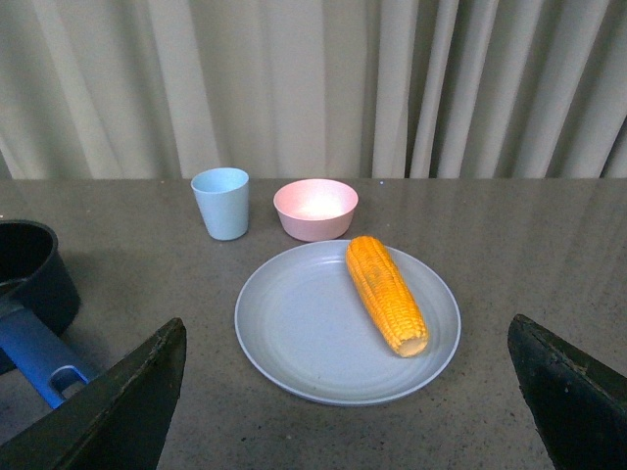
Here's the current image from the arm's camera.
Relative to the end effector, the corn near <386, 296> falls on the right.
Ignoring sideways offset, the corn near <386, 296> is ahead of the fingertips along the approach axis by 9 in.
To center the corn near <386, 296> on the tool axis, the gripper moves 2 in right and 7 in down.
